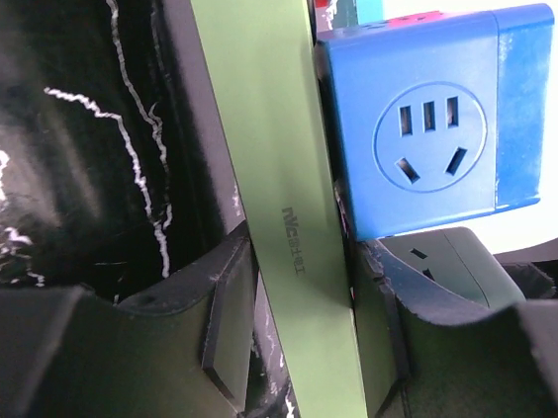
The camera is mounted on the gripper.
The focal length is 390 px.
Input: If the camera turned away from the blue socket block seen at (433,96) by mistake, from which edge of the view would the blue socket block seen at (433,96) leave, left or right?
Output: Right
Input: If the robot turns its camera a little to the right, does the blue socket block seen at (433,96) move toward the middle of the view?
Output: Yes
